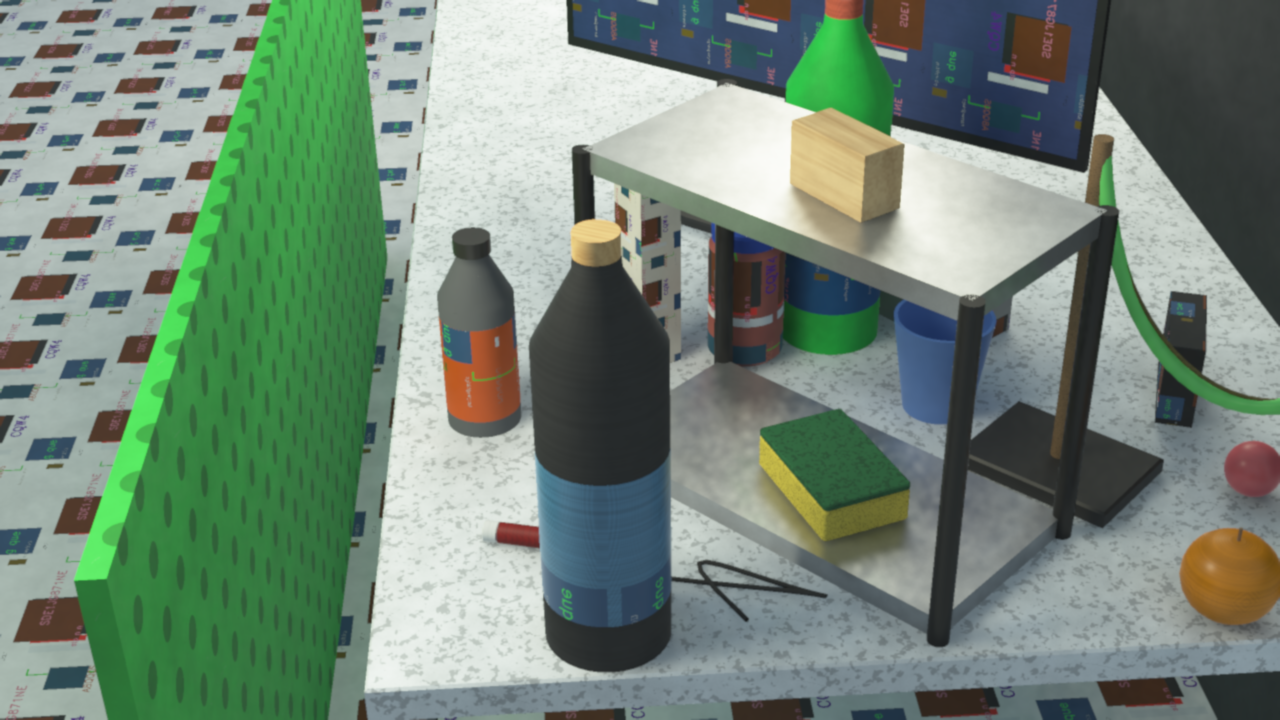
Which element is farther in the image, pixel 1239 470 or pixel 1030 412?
pixel 1030 412

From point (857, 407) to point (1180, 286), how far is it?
37.5cm

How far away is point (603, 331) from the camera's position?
1020 mm

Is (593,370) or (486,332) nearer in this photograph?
(593,370)

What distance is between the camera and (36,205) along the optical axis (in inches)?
122.84

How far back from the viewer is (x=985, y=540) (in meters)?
1.232

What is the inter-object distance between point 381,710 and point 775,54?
78.4 cm

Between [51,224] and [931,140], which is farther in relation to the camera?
[51,224]

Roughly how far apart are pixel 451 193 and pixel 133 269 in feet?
4.342

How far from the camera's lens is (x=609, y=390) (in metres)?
1.026

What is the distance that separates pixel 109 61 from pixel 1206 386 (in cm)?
302.2

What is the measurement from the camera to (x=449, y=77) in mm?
2029

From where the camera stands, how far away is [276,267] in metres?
1.758

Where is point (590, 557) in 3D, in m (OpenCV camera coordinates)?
(-0.032, 0.127, 1.094)

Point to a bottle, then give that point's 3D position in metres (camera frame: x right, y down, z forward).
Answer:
[603, 462], at (-0.023, 0.063, 1.054)

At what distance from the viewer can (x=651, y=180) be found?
1.181m

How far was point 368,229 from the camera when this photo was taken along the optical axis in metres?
2.646

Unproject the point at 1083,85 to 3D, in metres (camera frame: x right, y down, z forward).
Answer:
(0.382, -0.236, 1.467)
